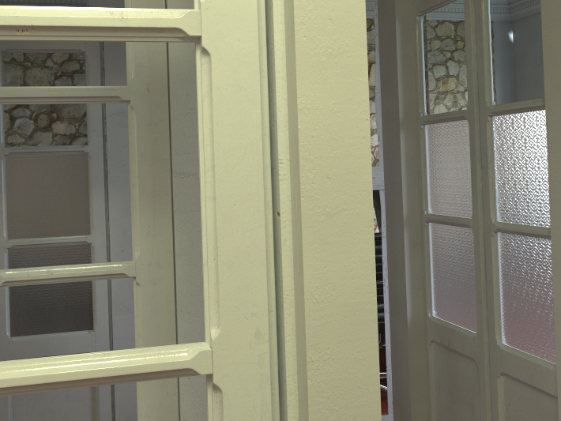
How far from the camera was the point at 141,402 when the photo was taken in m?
1.76

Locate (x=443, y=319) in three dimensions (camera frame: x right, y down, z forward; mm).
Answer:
(693, 461, 3089)

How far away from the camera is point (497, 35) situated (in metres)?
2.57

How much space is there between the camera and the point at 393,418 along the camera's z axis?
11.1ft

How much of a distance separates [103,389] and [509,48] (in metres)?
2.25

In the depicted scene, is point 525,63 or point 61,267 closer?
point 61,267

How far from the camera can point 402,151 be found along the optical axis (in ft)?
10.3

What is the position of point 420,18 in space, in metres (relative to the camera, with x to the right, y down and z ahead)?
(0.62, -0.85, 3.09)

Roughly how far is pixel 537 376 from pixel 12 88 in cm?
194

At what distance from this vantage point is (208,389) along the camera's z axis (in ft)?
3.06

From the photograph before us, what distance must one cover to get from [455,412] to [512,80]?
4.64 ft

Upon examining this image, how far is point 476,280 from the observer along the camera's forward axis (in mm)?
2805

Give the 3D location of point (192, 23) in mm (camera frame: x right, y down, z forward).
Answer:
(-113, -242, 883)

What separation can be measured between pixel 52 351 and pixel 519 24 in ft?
7.72

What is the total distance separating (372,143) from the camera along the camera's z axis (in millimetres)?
6702

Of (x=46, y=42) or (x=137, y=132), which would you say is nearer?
(x=137, y=132)

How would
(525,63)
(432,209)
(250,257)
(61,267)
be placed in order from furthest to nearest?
(432,209), (525,63), (61,267), (250,257)

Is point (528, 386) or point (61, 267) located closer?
point (61, 267)

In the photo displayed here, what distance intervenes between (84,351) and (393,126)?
1.73m

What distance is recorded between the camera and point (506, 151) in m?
2.58

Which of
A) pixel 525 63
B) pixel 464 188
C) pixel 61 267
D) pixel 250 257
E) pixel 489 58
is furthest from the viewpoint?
pixel 464 188

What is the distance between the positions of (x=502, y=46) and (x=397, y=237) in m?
1.03

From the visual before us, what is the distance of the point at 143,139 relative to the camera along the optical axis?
5.63 ft
